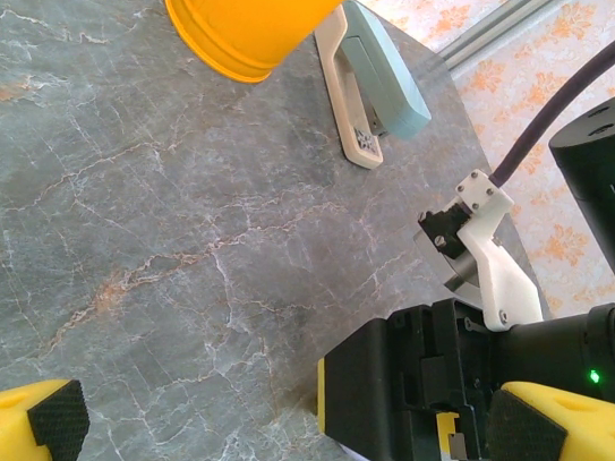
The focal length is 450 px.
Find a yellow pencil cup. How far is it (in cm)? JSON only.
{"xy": [244, 16], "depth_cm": 26.3}
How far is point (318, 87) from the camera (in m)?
0.380
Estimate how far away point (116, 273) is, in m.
0.195
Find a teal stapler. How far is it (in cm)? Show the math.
Pixel: (376, 100)
Endpoints: (330, 99), (403, 62)
Apparent size = √((403 - 330)² + (99 - 62)²) = 82 px
Actual size ≈ 6.5 cm
Depth = focal length · actual size / apparent size = 450 · 6.5 / 82 = 35.7 cm
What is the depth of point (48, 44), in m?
0.216
